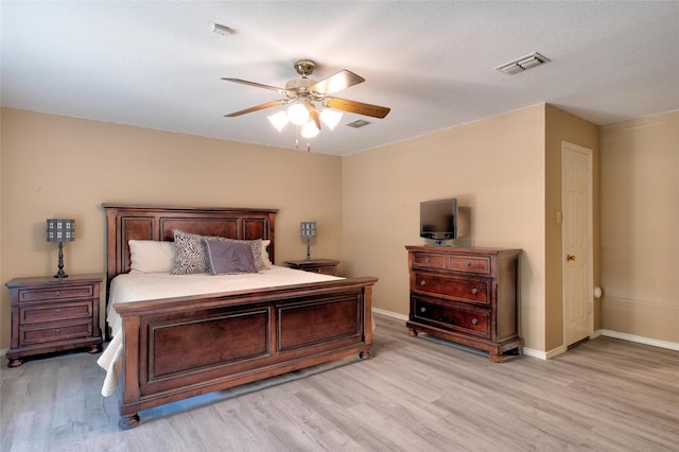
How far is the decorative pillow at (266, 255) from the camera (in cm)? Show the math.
Edges: (265, 239), (267, 268)
Physical size ≈ 38.2 cm
Size in pixels = √((267 − 265)² + (268 − 239)²) = 29 px
Focal length ≈ 370 px
Depth = focal length × physical size / size in pixels = 370 × 38.2 / 29 = 487.4 cm
